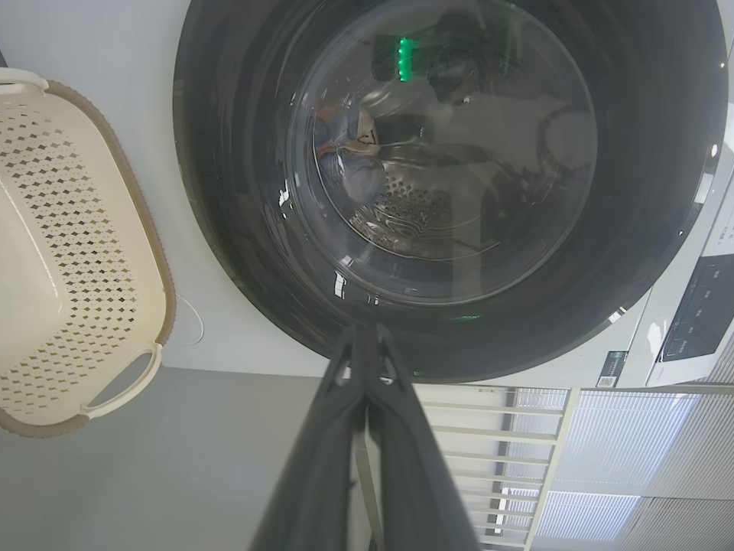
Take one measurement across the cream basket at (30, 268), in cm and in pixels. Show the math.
Actual size ≈ 30.6 cm
Endpoints: (30, 73), (30, 435)
Size in the image = 435 - 73 = 362 px
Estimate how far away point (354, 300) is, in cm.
43.0
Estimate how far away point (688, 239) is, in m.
0.363
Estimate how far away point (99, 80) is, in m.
0.377
